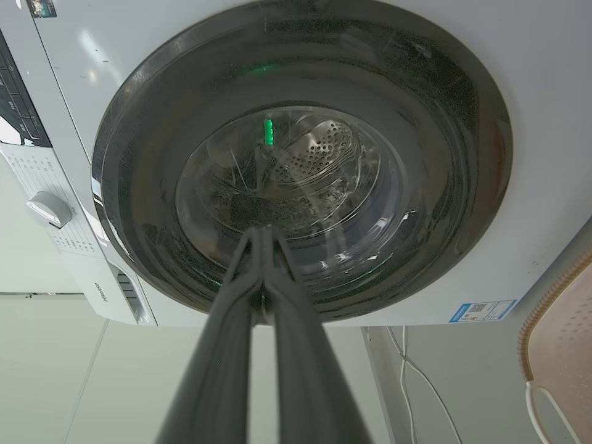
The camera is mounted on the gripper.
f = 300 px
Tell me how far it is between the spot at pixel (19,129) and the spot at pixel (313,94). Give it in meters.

0.369m

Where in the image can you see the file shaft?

The camera can't see the file shaft from here.

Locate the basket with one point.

(581,320)

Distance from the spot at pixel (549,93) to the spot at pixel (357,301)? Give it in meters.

0.356m

